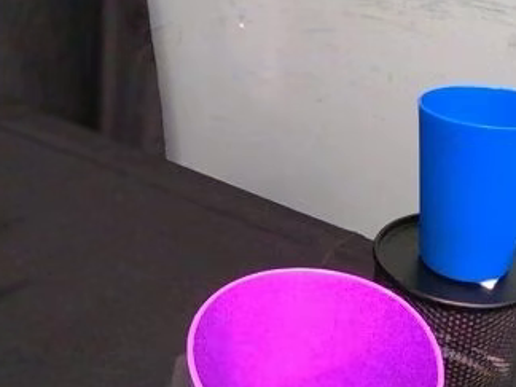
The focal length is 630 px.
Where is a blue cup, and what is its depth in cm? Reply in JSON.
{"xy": [486, 137], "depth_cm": 26.2}
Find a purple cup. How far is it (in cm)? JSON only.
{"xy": [316, 368], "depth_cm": 16.6}
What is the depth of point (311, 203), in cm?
93.1
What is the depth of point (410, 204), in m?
0.81
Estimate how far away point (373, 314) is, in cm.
15.6
